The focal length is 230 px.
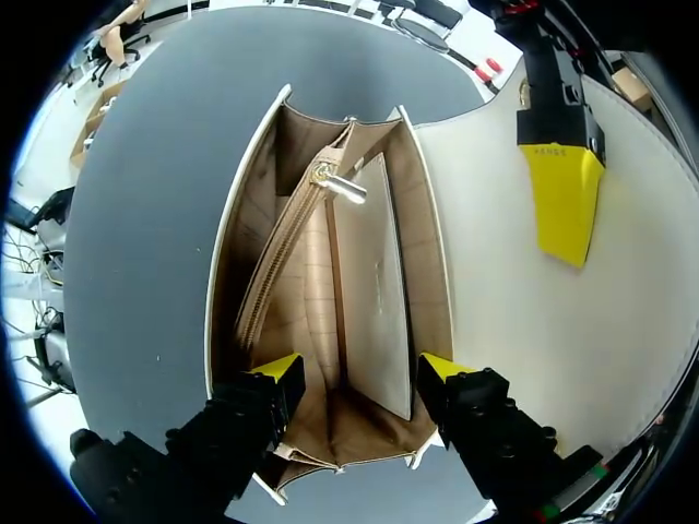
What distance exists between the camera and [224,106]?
0.17 meters

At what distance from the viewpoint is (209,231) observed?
159 millimetres

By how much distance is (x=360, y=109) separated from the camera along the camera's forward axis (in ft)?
0.77

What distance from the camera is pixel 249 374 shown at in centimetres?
7.3

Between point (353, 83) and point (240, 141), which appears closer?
point (240, 141)

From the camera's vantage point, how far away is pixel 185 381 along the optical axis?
0.440 ft

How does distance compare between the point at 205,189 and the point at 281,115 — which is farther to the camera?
the point at 205,189

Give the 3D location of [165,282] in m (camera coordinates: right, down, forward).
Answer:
(-0.162, 0.009, 0.138)

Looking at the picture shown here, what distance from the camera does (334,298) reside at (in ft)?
0.56

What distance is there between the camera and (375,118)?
240 millimetres

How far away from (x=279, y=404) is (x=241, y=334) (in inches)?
1.17

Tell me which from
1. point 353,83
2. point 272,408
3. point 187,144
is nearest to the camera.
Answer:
point 272,408

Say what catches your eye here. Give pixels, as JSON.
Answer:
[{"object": "zipped tan pocket", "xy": [286, 273]}, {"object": "pale divider", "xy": [377, 295]}]

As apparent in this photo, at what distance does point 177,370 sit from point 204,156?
0.630ft

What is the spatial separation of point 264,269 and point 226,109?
22.1 centimetres

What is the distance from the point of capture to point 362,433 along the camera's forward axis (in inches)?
4.47

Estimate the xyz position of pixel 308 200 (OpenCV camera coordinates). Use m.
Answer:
(-0.020, -0.026, 0.080)

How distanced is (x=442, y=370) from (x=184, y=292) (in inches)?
7.45
